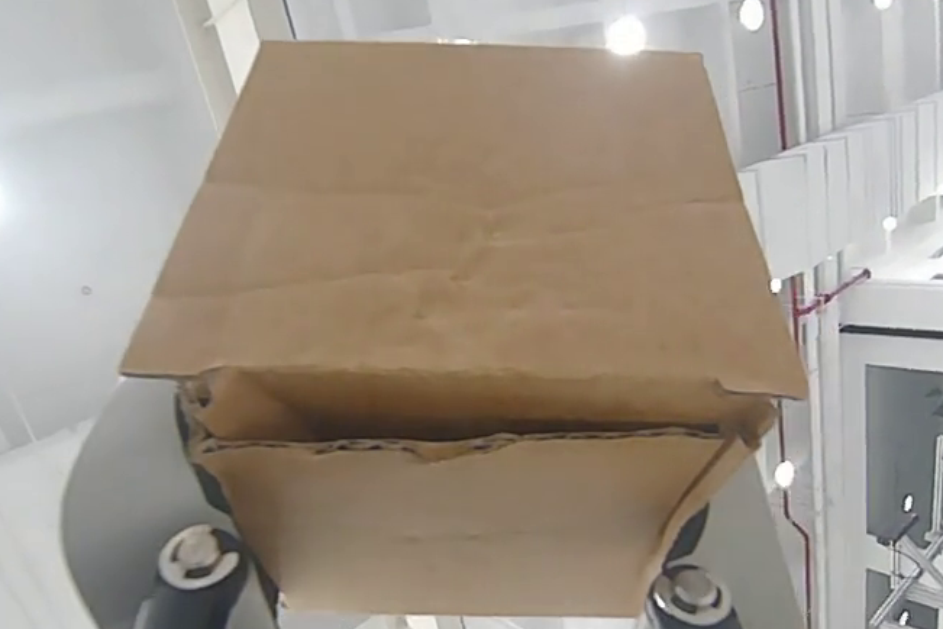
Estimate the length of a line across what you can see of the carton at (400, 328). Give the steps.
True size ≈ 8.3 cm
Edge pixels: (139, 322), (791, 337)
Size in the image = √((791 − 139)² + (337 − 322)²) = 652 px
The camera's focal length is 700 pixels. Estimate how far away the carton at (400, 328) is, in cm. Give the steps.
Distance = focal length × true size / size in the image = 700 × 8.3 / 652 = 8.9 cm
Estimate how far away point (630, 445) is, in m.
0.088
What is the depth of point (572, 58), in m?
0.113
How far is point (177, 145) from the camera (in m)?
2.308
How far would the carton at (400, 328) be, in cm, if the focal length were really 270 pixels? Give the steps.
Distance = focal length × true size / size in the image = 270 × 8.3 / 652 = 3.4 cm
